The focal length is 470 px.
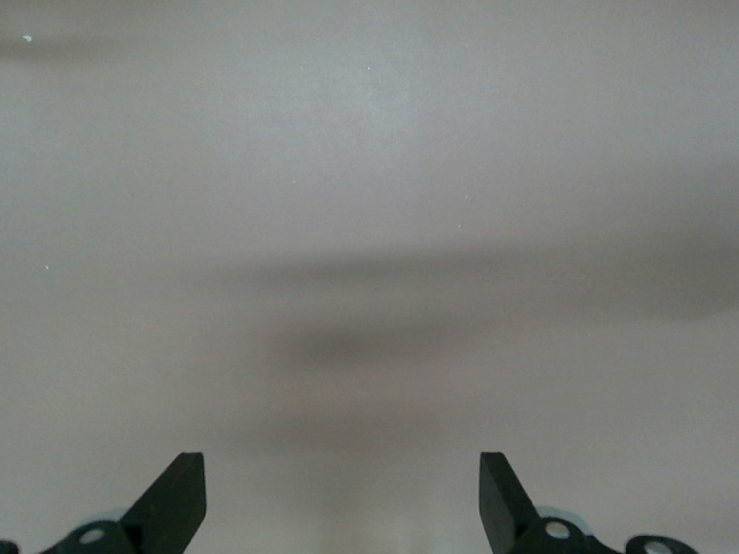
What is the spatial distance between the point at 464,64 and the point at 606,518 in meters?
0.635

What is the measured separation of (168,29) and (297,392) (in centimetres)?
43.6

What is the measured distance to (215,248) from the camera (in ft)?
1.794

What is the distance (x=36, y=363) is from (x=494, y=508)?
642 millimetres

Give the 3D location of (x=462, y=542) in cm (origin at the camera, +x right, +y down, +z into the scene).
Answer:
(13.3, 38.3, 65.9)

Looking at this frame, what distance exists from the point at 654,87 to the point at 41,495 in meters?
0.923

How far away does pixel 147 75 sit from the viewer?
499 mm

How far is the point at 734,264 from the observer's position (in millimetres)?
556

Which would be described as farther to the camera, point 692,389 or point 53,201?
point 692,389

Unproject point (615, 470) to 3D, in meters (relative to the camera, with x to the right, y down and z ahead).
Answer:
(0.339, 0.266, 0.628)

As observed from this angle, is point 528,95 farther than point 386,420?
No

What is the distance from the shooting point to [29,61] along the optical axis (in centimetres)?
49.5

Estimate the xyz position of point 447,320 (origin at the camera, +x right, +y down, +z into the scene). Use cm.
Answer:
(9.6, 5.3, 57.2)

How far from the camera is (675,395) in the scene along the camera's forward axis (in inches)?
23.65

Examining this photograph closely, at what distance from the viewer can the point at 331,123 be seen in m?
0.513

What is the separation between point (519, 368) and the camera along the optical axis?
58.8 centimetres

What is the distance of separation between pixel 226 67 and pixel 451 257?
0.324 meters

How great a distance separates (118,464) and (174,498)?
59.9cm

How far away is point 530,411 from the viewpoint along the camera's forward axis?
1.981ft

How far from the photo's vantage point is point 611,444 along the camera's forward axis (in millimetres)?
618
